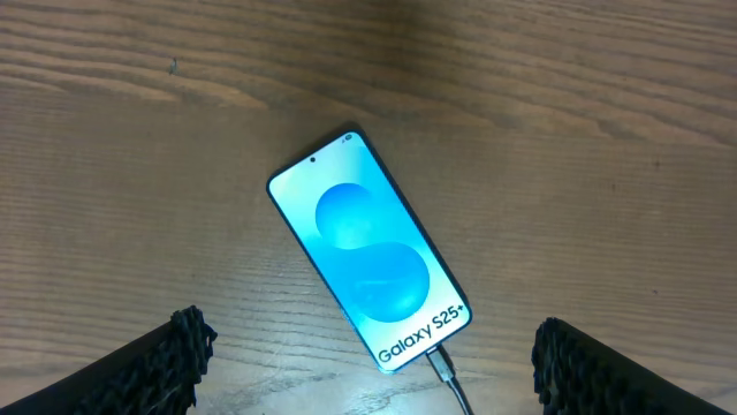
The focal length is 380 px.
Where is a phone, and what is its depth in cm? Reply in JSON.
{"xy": [341, 203], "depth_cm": 25.1}
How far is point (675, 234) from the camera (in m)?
0.276
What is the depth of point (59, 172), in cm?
24.8
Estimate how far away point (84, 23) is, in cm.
25.0
